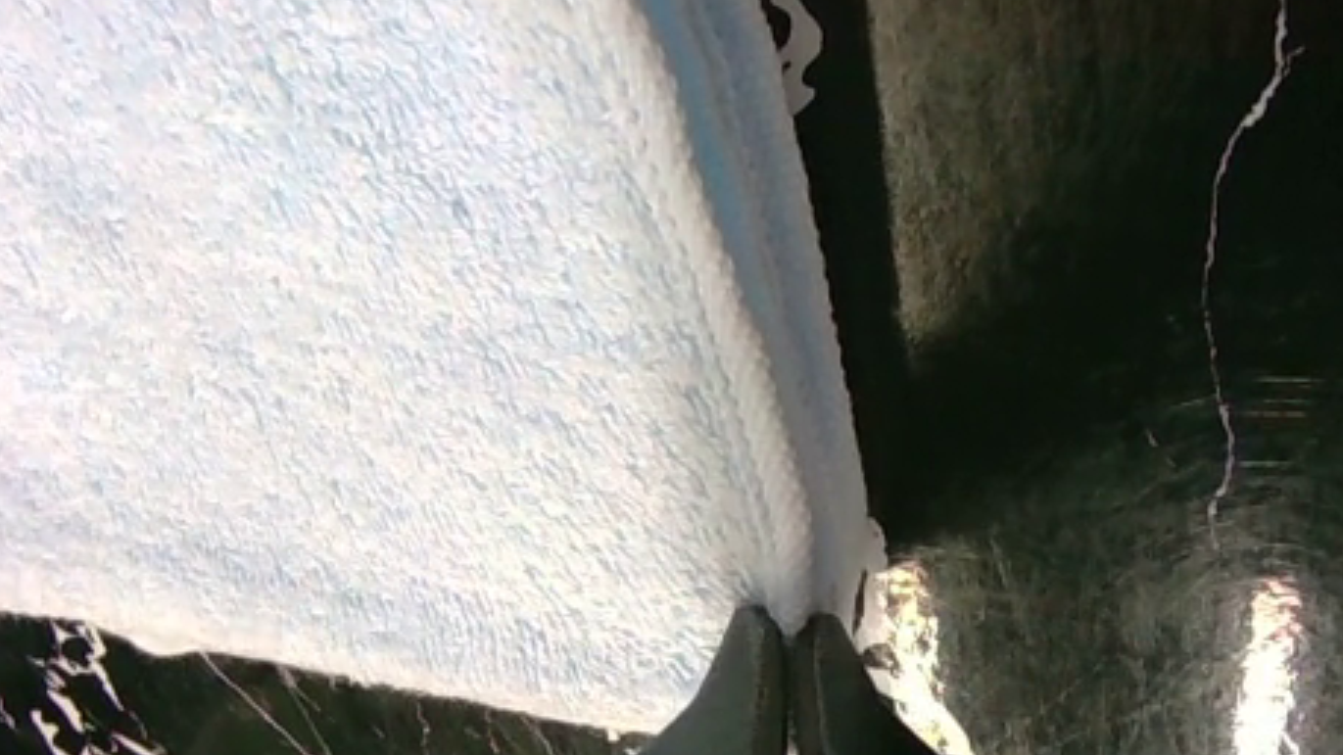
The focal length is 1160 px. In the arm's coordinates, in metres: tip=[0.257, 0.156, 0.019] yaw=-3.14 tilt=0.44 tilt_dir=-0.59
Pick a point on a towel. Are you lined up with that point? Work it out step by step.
Towel: pixel (339, 286)
Spot straight below the gripper: (824, 580)
Error right in the picture ≈ -0.054 m
Error up in the picture ≈ 0.044 m
Picture right, in the arm's axes = (cos(yaw), sin(yaw)) = (cos(-3.14), sin(-3.14)) = (-1.000, -0.002)
Picture up, in the arm's axes = (-sin(yaw), cos(yaw)) = (0.002, -1.000)
Move = error right × picture right + error up × picture up = -0.054 × (-1.000, -0.002) + 0.044 × (0.002, -1.000) = (0.054, -0.044) m
New position = tip + move = (0.257, 0.156) + (0.054, -0.044) = (0.311, 0.112) m
Distance to move = √(0.054² + (-0.044)²) = 0.070 m
Lined up (within 0.02 m)? 0.070 ≥ 0.02, so no
